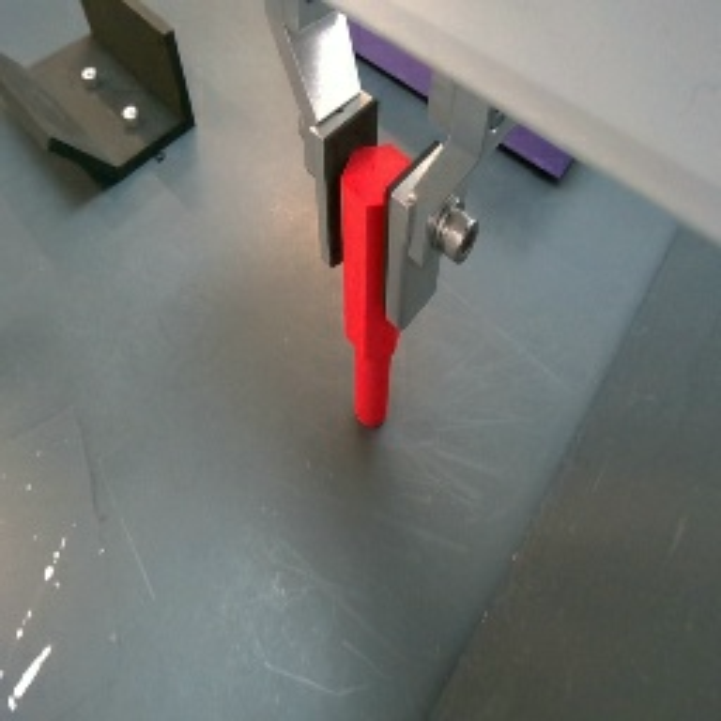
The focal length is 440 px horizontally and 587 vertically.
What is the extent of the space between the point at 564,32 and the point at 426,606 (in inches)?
6.12

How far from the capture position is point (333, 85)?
0.13 m

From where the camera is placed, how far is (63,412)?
0.21 metres

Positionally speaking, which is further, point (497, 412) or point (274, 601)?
point (497, 412)

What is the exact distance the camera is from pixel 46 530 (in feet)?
0.60

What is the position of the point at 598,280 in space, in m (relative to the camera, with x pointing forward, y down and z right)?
(0.243, -0.033, 0.137)

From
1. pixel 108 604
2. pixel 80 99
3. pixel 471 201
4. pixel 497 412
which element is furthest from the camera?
pixel 80 99

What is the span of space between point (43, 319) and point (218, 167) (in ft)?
0.39

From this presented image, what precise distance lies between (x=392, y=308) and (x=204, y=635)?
11.8cm

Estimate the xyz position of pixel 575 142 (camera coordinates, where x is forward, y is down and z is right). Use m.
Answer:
(0.065, -0.024, 0.033)

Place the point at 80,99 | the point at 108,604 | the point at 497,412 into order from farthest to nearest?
the point at 80,99, the point at 497,412, the point at 108,604

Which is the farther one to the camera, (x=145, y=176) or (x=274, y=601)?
(x=145, y=176)

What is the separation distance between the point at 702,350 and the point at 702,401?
0.082 ft

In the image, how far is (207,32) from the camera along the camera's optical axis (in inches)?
13.54

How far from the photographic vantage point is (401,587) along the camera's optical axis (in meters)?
0.18

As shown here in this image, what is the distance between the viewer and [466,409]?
0.685 ft

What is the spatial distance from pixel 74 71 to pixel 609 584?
389 millimetres

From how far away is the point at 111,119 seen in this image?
28.8cm

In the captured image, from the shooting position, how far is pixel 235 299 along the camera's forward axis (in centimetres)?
23.4

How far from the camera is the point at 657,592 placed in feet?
0.43

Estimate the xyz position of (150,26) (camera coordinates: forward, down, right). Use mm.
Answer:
(258, -148, -120)

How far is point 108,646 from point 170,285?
134mm

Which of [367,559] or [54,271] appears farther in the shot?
[54,271]
